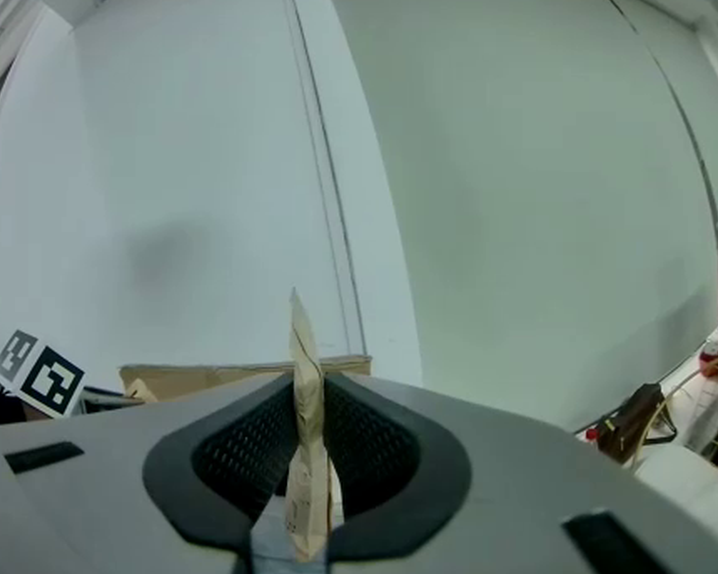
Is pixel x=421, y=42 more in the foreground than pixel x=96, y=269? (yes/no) no
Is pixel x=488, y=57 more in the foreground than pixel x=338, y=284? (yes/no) no
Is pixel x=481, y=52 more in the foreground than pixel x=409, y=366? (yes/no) no
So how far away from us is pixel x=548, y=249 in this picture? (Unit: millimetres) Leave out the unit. 612
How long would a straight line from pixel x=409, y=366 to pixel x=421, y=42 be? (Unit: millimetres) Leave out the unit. 912
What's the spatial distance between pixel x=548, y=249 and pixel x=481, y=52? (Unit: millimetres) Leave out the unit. 649
